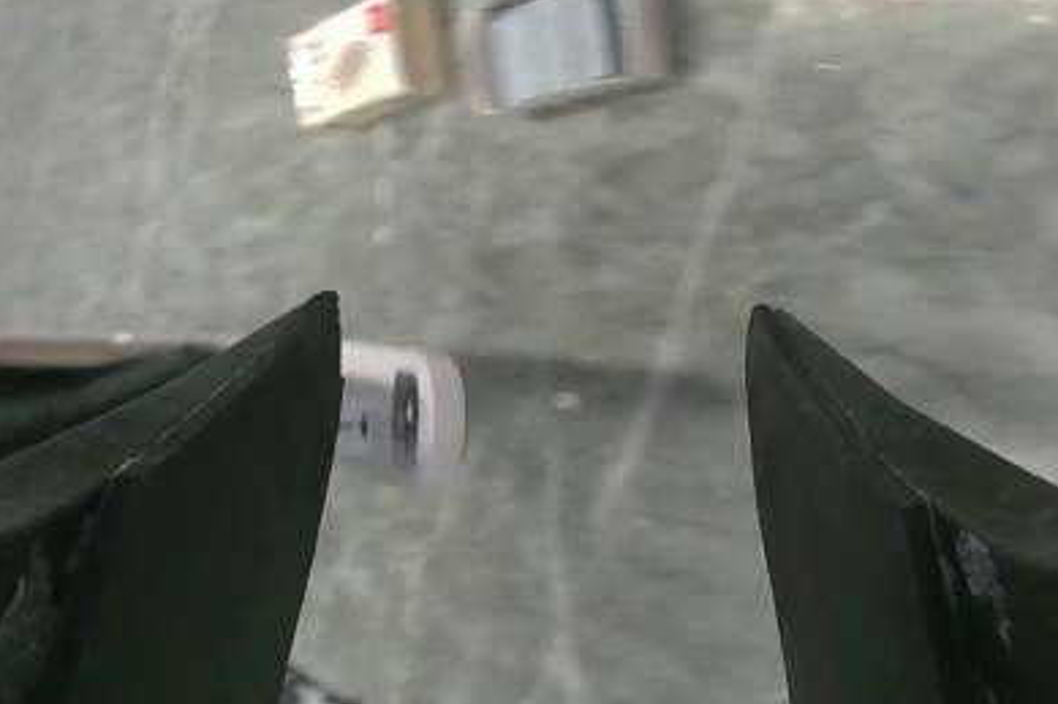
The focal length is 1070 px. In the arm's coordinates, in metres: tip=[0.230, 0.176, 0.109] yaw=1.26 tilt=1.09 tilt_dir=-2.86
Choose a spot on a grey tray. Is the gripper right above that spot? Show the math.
Grey tray: pixel (572, 31)
Where the gripper would land: (910, 272)
Gap right in the image ~ -0.084 m
Gap up in the image ~ 0.054 m
Image right, in the arm's axes = (cos(yaw), sin(yaw)) = (cos(1.26), sin(1.26)) = (0.306, 0.952)
Image up, in the arm's axes = (-sin(yaw), cos(yaw)) = (-0.952, 0.306)
Move = gap right * image right + gap up * image up = -0.084 * (0.306, 0.952) + 0.054 * (-0.952, 0.306) = (-0.077, -0.063) m
Target = tip + move = (0.230, 0.176) + (-0.077, -0.063) = (0.153, 0.113) m
Length of the move = sqrt((-0.077)**2 + (-0.063)**2) = 0.099 m
Lined up (within 0.02 m)? 0.099 >= 0.02, so no
